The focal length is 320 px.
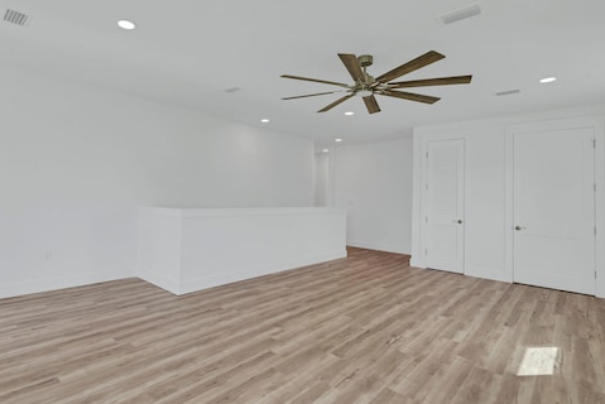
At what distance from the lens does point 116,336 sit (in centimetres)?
270

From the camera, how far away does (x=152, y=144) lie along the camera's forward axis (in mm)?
4815

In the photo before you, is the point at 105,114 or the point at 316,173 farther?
the point at 316,173

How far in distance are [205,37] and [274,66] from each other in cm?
88

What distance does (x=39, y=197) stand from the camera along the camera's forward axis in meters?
3.66

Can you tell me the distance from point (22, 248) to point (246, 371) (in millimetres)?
3298

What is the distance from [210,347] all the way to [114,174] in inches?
121

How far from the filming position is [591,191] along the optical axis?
16.4ft

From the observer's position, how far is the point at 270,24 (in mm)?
2648

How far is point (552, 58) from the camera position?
135 inches

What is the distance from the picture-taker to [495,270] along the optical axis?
222 inches

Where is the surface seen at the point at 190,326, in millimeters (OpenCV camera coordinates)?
(-1104, 1203, 3014)

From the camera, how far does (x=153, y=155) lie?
4.84 meters

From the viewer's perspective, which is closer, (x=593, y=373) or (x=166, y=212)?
(x=593, y=373)

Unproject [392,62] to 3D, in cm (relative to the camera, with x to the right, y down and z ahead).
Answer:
(89, -143, 339)

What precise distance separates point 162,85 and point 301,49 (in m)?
2.13

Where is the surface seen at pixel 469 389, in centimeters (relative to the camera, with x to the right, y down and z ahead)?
(110, 127, 234)

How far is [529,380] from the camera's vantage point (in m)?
2.54

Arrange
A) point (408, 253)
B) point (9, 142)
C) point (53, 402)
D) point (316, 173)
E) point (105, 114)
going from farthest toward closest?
point (316, 173)
point (408, 253)
point (105, 114)
point (9, 142)
point (53, 402)

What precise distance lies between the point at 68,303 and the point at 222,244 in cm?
195

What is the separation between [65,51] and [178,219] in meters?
2.19

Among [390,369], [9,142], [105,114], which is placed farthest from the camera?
[105,114]

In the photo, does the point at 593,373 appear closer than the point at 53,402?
No
